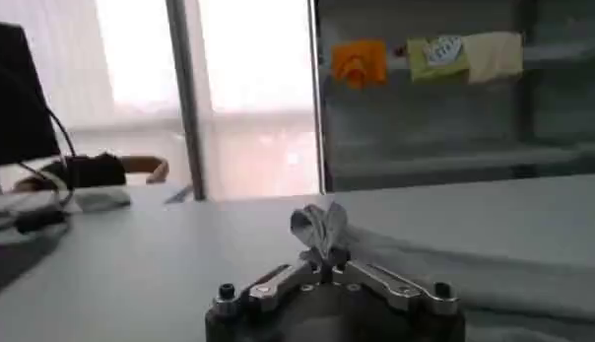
From the lens, the point at (15, 136) is about 75.8cm away.
The 3D distance between the point at (419, 33) and the point at (15, 136) comes to 149.5cm.
Seen from the camera, the point at (419, 33) lies at a depth of 146.2cm.
